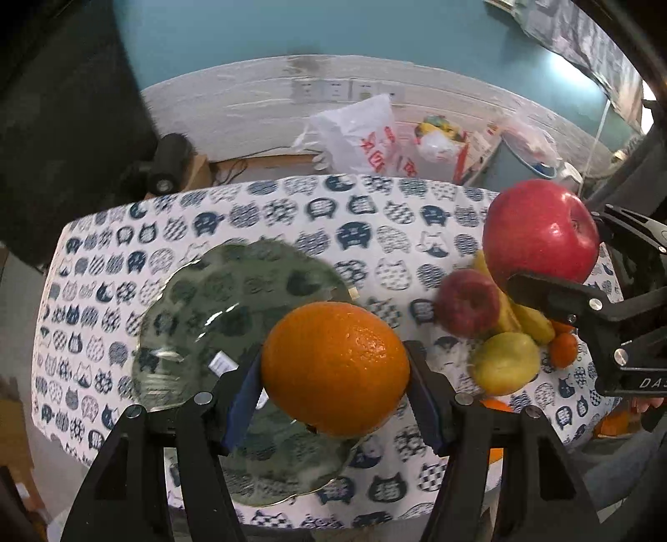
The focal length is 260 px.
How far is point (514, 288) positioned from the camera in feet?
0.33

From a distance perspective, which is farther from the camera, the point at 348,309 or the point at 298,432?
the point at 298,432

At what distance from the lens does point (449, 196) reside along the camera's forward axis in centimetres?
32.4

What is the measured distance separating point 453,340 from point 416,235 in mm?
135

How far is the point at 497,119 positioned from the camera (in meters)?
0.62

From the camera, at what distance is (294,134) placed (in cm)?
75.4

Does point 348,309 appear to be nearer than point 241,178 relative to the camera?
Yes

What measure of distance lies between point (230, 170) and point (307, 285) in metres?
0.79

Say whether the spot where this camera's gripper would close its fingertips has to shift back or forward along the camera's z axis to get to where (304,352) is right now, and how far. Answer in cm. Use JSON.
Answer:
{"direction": "back", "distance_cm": 4.3}

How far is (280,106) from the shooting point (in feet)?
2.13

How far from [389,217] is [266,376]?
260 millimetres

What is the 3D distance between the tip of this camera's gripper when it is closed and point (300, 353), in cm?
4.5

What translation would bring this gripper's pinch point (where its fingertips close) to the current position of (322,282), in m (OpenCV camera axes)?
(-0.010, -0.033, 0.139)

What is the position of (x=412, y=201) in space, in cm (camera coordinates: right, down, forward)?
(10.7, -10.7, 31.8)

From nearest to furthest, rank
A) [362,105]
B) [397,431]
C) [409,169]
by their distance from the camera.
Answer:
[397,431] → [362,105] → [409,169]

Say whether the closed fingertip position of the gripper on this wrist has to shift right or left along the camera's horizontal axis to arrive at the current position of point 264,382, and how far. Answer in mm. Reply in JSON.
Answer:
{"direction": "left", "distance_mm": 27}

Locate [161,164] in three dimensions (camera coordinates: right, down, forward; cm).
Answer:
(-51.3, -35.2, 58.8)

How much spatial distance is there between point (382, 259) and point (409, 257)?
3.6cm

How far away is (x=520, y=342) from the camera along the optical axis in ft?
0.65

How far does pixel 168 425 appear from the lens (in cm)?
5.9

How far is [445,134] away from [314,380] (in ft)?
2.47

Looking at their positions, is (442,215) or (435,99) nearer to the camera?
(442,215)

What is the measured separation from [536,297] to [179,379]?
321 mm

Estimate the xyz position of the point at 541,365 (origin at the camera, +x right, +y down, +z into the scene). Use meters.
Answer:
(0.285, 0.114, 0.247)

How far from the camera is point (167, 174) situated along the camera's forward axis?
59.2 centimetres

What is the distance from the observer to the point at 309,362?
8.5 centimetres

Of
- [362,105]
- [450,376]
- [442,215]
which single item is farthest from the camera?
[362,105]
